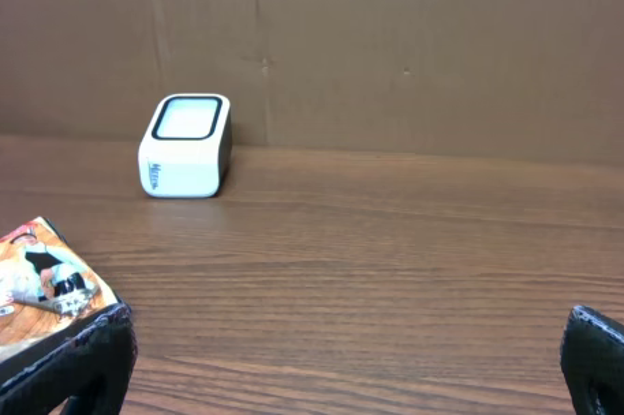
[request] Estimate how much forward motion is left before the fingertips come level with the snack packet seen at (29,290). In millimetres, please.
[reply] 164 millimetres.
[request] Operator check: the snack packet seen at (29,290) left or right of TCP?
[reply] Left.
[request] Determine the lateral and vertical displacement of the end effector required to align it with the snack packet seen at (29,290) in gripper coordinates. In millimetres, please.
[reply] 217 millimetres left, then 130 millimetres down.
